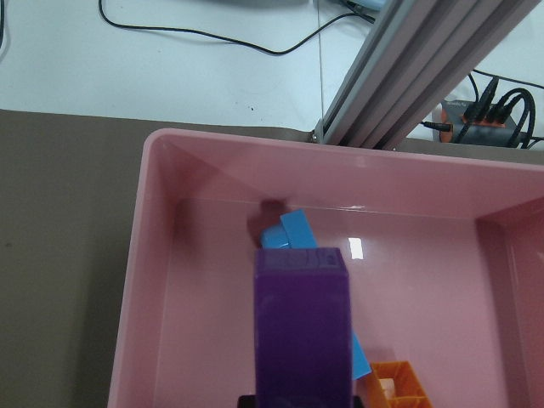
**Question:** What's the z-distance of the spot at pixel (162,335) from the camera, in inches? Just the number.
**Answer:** 11.7

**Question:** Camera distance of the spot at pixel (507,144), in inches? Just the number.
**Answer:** 19.3

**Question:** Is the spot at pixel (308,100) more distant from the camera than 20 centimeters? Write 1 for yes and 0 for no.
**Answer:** 1

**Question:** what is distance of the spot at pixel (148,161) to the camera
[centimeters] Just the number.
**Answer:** 23.2

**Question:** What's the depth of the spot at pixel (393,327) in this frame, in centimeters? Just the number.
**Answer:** 32.4

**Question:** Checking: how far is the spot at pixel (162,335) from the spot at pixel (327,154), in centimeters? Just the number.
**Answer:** 18.0

